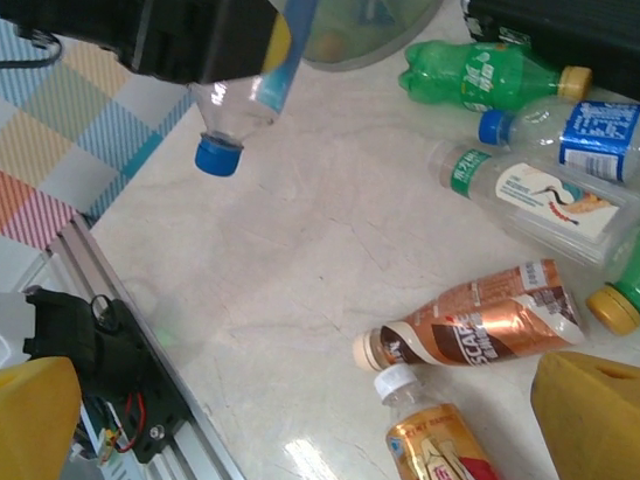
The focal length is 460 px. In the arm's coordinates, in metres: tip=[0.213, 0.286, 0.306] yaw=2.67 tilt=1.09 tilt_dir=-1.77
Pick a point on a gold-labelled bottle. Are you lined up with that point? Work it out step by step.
Gold-labelled bottle: at (431, 445)
Going straight down, the gripper lands at: (503, 458)
Error right in the picture ≈ -0.034 m
Error up in the picture ≈ 0.006 m
Picture right, in the arm's axes = (cos(yaw), sin(yaw)) = (cos(2.67), sin(2.67)) = (-0.891, 0.454)
Picture up, in the arm's axes = (-sin(yaw), cos(yaw)) = (-0.454, -0.891)
Move = error right * picture right + error up * picture up = -0.034 * (-0.891, 0.454) + 0.006 * (-0.454, -0.891) = (0.028, -0.021) m
Goal = tip + move = (0.213, 0.286) + (0.028, -0.021) = (0.241, 0.265) m
Length of the move = sqrt(0.028^2 + (-0.021)^2) = 0.035 m
Lined up (within 0.02 m)? 0.035 >= 0.02, so no
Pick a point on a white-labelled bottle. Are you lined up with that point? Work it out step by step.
White-labelled bottle: at (536, 188)
Going straight down, the gripper lands at: (503, 458)
Error right in the picture ≈ 0.068 m
Error up in the picture ≈ 0.162 m
Picture right, in the arm's axes = (cos(yaw), sin(yaw)) = (cos(2.67), sin(2.67)) = (-0.891, 0.454)
Picture up, in the arm's axes = (-sin(yaw), cos(yaw)) = (-0.454, -0.891)
Move = error right * picture right + error up * picture up = 0.068 * (-0.891, 0.454) + 0.162 * (-0.454, -0.891) = (-0.134, -0.113) m
Goal = tip + move = (0.213, 0.286) + (-0.134, -0.113) = (0.079, 0.173) m
Length of the move = sqrt((-0.134)^2 + (-0.113)^2) = 0.175 m
Lined up (within 0.02 m)? 0.175 >= 0.02, so no
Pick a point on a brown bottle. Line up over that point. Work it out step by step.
Brown bottle: at (478, 328)
Going straight down, the gripper lands at: (503, 458)
Error right in the picture ≈ 0.008 m, ignoring height (the point only appears left of the landing spot because of the viewpoint)
Error up in the picture ≈ 0.074 m
Picture right, in the arm's axes = (cos(yaw), sin(yaw)) = (cos(2.67), sin(2.67)) = (-0.891, 0.454)
Picture up, in the arm's axes = (-sin(yaw), cos(yaw)) = (-0.454, -0.891)
Move = error right * picture right + error up * picture up = 0.008 * (-0.891, 0.454) + 0.074 * (-0.454, -0.891) = (-0.041, -0.062) m
Goal = tip + move = (0.213, 0.286) + (-0.041, -0.062) = (0.172, 0.224) m
Length of the move = sqrt((-0.041)^2 + (-0.062)^2) = 0.074 m
Lined up to begin with (within 0.02 m)? 0.074 >= 0.02, so no
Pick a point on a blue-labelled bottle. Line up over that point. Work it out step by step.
Blue-labelled bottle: at (606, 141)
Going straight down, the gripper lands at: (503, 458)
Error right in the picture ≈ 0.120 m
Error up in the picture ≈ 0.187 m
Picture right, in the arm's axes = (cos(yaw), sin(yaw)) = (cos(2.67), sin(2.67)) = (-0.891, 0.454)
Picture up, in the arm's axes = (-sin(yaw), cos(yaw)) = (-0.454, -0.891)
Move = error right * picture right + error up * picture up = 0.120 * (-0.891, 0.454) + 0.187 * (-0.454, -0.891) = (-0.192, -0.112) m
Goal = tip + move = (0.213, 0.286) + (-0.192, -0.112) = (0.021, 0.174) m
Length of the move = sqrt((-0.192)^2 + (-0.112)^2) = 0.222 m
Lined up to begin with (within 0.02 m)? 0.222 >= 0.02, so no
